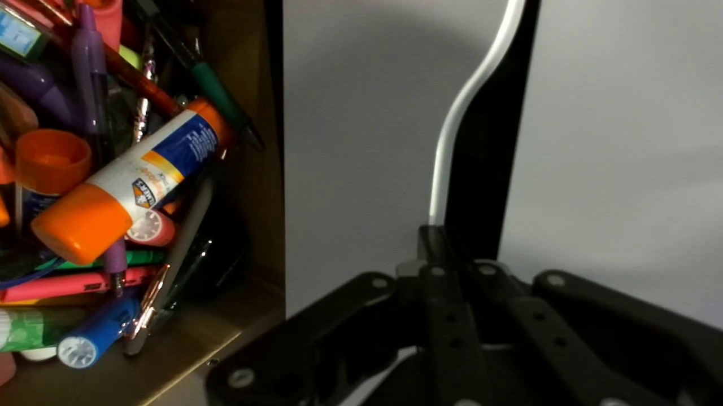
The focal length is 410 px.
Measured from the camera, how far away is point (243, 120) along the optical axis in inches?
8.95

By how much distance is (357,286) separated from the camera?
0.118 metres

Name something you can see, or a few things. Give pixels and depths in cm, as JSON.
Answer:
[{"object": "green stick", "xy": [140, 257], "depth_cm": 24.7}, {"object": "glue stick", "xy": [136, 180], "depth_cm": 18.7}]

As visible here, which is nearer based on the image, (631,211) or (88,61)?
(631,211)

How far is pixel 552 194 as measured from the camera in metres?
0.167

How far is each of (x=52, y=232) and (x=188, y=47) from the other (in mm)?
115

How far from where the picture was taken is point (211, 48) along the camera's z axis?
23.3cm

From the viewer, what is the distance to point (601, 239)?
0.534 ft

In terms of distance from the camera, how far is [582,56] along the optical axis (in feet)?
0.492

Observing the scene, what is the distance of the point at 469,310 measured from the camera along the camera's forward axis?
100mm

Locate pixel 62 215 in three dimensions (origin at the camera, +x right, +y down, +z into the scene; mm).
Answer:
(-123, 4, 169)

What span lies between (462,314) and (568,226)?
0.304 feet

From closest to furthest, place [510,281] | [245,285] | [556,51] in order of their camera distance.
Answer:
[510,281]
[556,51]
[245,285]

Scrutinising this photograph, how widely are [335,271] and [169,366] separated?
0.373 ft

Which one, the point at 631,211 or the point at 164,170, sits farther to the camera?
the point at 164,170

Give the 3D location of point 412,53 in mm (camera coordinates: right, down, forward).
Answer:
(19, -58, 158)

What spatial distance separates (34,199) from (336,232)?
13.6cm

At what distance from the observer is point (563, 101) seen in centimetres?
15.6
